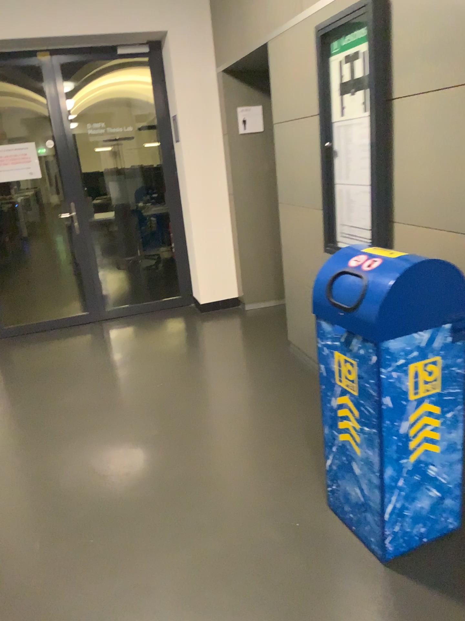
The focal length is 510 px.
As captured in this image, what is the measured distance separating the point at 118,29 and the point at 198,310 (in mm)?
2466

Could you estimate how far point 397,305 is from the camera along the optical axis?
1521 millimetres

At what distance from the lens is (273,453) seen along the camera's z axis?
253cm

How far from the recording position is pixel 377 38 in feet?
7.01

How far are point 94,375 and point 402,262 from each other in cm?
260

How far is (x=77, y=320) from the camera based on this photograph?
193 inches

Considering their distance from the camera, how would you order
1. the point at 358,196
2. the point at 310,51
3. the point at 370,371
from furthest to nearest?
the point at 310,51, the point at 358,196, the point at 370,371

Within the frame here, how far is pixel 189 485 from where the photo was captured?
235cm

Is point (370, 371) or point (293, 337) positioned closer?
point (370, 371)

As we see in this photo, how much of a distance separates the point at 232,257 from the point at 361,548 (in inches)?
125

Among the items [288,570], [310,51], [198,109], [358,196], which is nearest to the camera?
[288,570]

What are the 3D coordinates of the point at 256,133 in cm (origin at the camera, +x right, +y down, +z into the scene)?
(22, -145, 437)

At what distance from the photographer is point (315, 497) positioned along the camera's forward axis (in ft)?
7.23

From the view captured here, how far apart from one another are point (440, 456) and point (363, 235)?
1.24 metres

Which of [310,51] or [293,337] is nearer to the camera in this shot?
[310,51]

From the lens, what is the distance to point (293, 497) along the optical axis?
221cm

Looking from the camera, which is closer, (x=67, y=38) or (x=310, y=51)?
(x=310, y=51)

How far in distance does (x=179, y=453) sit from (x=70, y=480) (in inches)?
21.1

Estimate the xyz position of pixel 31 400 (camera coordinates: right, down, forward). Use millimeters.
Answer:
(-1314, 634, 3375)

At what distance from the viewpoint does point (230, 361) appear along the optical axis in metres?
3.66

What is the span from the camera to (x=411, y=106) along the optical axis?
2049mm

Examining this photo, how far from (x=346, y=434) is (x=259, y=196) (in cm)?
302

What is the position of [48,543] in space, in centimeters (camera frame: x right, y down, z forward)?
(-74, 97, 208)
